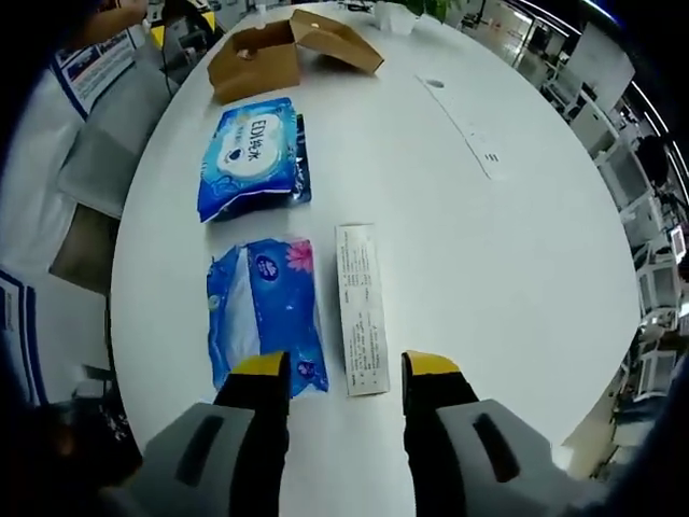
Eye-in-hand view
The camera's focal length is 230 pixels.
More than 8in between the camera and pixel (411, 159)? Yep
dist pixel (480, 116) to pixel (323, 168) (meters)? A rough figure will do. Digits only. 0.32
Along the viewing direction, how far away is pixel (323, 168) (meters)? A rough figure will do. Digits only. 0.25
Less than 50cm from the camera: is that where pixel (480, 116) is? Yep
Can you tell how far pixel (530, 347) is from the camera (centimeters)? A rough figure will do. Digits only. 18
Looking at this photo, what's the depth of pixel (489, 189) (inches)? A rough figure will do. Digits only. 10
